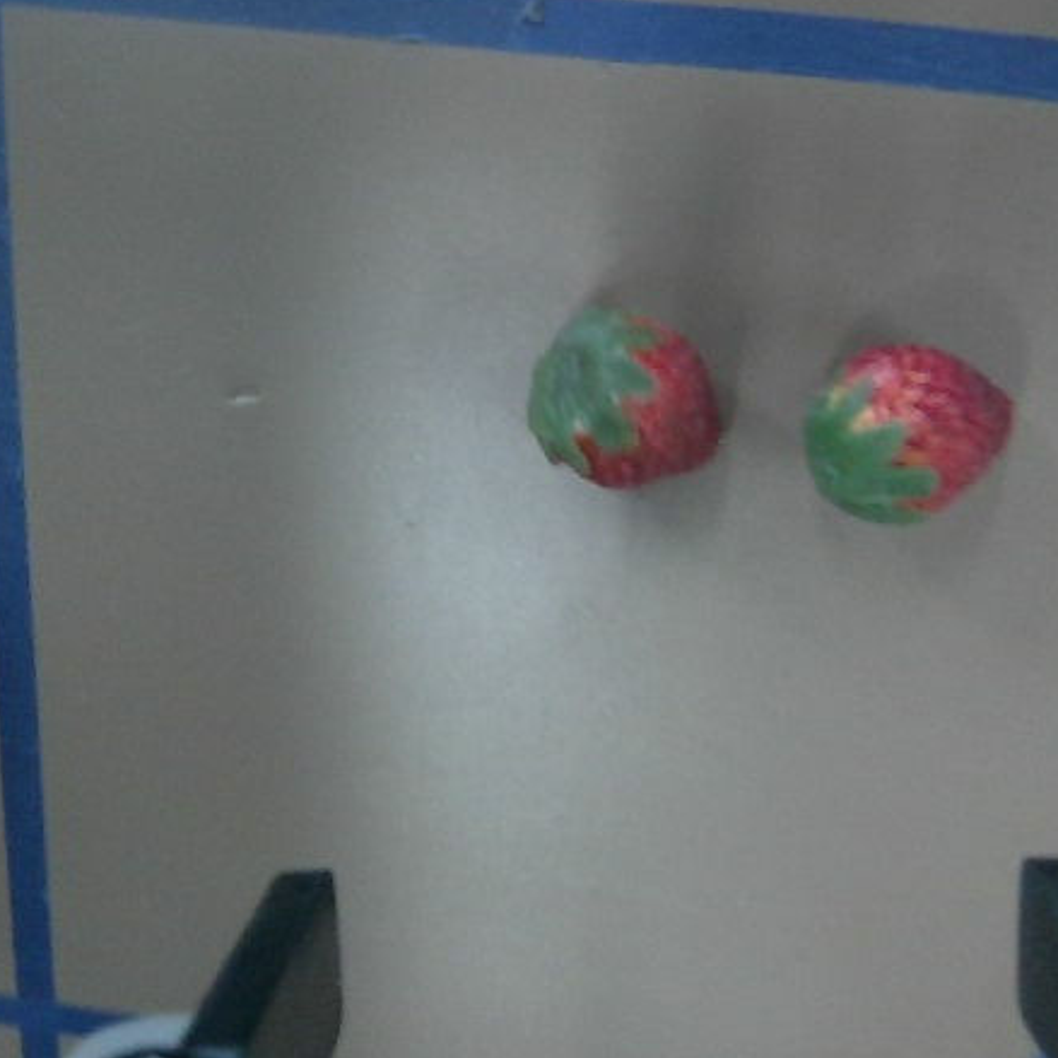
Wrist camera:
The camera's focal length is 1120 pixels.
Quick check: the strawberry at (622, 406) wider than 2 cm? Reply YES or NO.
YES
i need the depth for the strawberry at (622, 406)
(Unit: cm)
18.2
